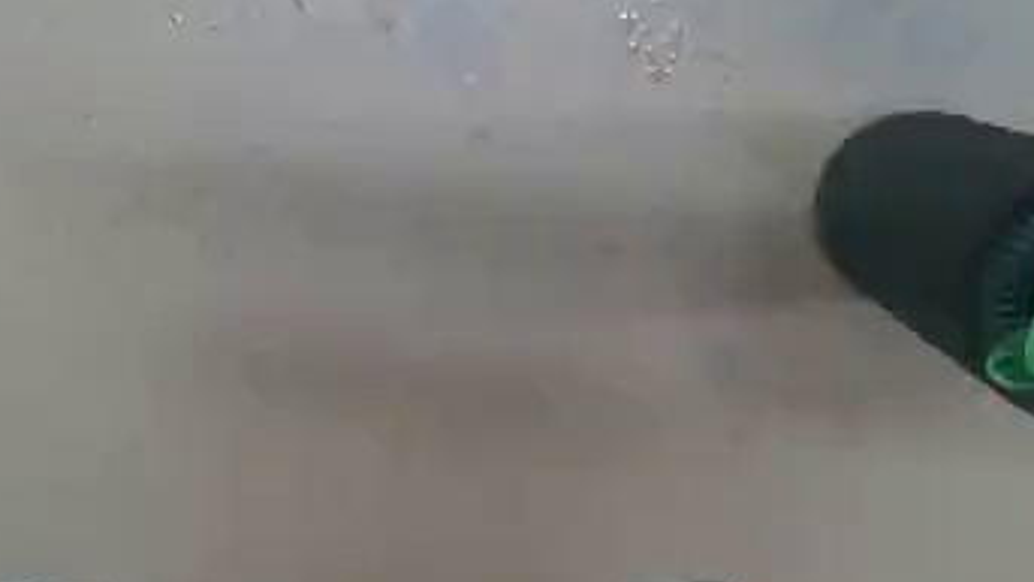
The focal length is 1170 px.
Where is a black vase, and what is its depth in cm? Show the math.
Pixel: (948, 212)
Endpoints: (938, 349), (1017, 130)
Apparent span = √((1017 − 938)² + (349 − 130)²) = 233 px
Actual span ≈ 8.9 cm
Distance = focal length × actual span / apparent span = 1170 × 8.9 / 233 = 44.7 cm
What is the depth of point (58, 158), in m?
0.575
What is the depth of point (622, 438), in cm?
60.3
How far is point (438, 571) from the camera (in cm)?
61.9
